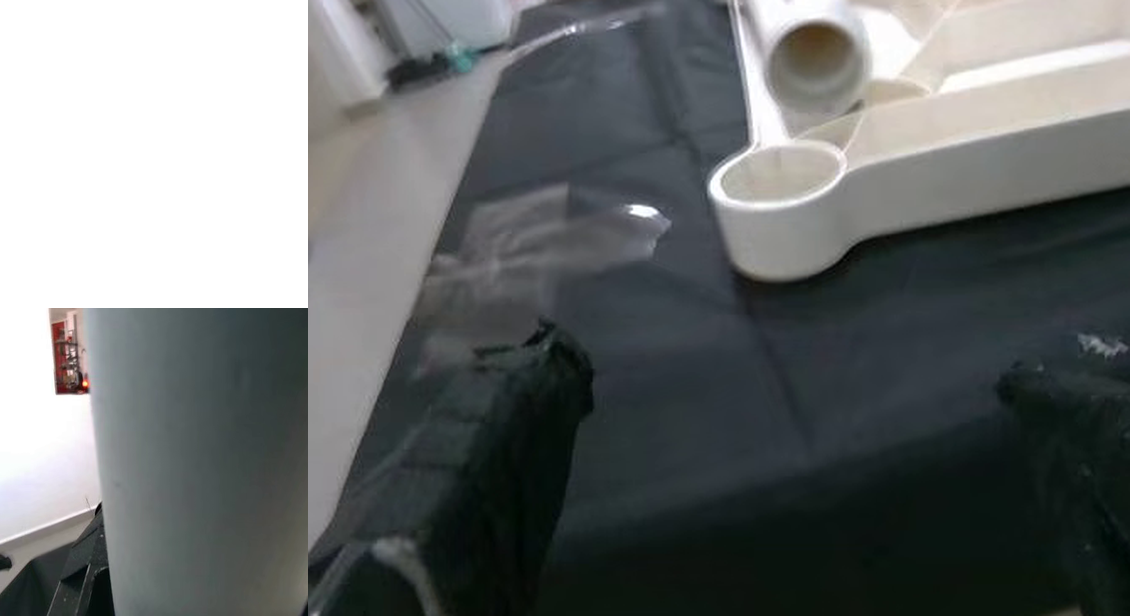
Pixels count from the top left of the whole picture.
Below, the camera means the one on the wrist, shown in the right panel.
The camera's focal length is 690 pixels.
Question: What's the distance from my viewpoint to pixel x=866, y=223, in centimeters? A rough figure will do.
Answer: 27 cm.

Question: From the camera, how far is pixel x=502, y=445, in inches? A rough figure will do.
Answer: 3 in.

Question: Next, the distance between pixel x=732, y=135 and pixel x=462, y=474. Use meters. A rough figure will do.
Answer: 0.36 m.

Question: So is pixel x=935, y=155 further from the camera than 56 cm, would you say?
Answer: Nope.

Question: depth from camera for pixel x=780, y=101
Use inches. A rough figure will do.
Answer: 12 in.

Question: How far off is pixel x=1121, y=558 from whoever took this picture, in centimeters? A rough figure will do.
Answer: 7 cm.

